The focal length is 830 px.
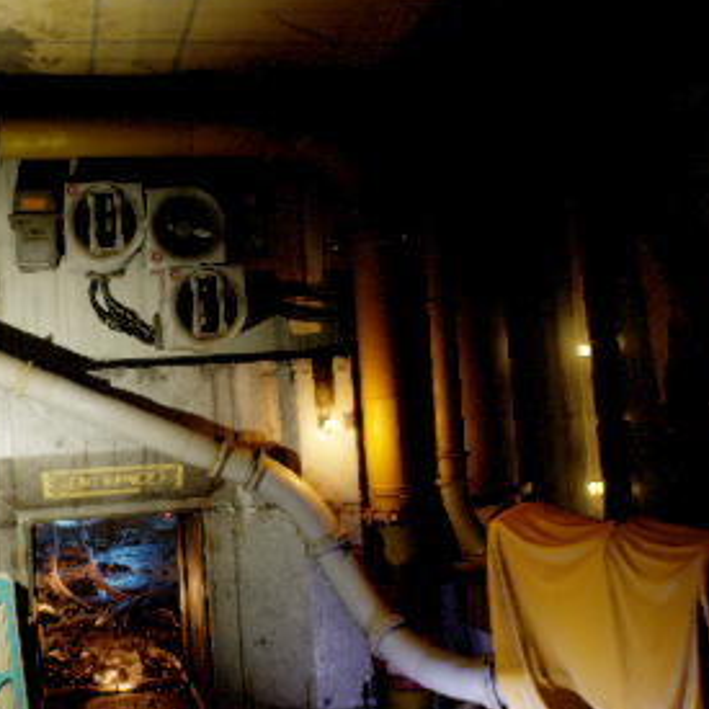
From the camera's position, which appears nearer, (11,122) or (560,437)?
(11,122)

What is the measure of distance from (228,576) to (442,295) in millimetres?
3747

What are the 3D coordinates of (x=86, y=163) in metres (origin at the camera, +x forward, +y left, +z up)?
(8.65, 2.93, 2.09)

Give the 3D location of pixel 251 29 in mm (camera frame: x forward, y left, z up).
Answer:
(7981, 1030, 3111)

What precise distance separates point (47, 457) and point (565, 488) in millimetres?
5516

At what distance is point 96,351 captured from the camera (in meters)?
8.49

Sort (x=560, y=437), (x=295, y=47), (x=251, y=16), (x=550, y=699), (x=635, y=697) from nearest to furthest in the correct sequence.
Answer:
(x=635, y=697) < (x=550, y=699) < (x=251, y=16) < (x=295, y=47) < (x=560, y=437)

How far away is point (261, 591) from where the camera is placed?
879 centimetres

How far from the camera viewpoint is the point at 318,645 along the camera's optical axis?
861cm

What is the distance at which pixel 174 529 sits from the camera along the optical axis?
23694 mm

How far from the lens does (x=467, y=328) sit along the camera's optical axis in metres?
9.02

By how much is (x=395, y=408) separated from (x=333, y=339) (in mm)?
1136

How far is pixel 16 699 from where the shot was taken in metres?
7.20

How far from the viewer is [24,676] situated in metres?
8.13

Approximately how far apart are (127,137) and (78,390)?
8.64 ft

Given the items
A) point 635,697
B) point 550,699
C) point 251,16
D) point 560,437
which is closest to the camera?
point 635,697

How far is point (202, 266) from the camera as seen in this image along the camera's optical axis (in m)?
8.37

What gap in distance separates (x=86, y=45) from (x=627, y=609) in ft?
22.2

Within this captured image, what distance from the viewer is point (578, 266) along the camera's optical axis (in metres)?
9.16

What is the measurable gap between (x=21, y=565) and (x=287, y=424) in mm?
3228

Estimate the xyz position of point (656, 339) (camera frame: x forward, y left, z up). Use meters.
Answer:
(8.18, -2.59, 0.12)

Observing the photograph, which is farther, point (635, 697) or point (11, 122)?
point (11, 122)
